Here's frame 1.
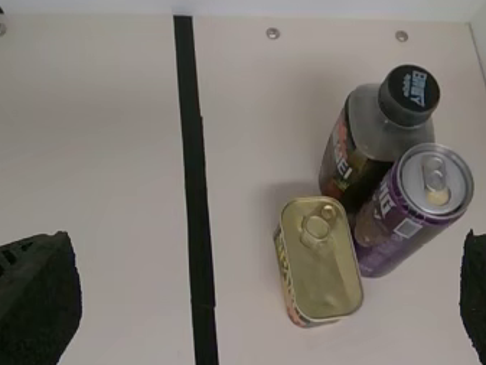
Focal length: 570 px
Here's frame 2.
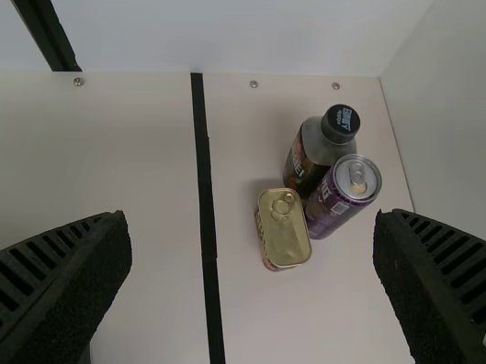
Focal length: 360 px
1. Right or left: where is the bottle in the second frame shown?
Right.
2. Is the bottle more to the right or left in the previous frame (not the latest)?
Right.
